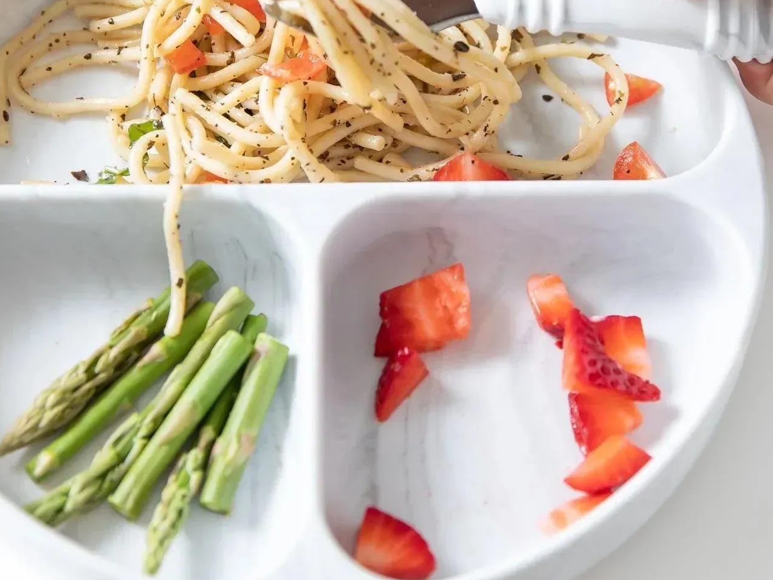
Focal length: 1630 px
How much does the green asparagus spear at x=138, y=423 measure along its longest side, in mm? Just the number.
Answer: 67
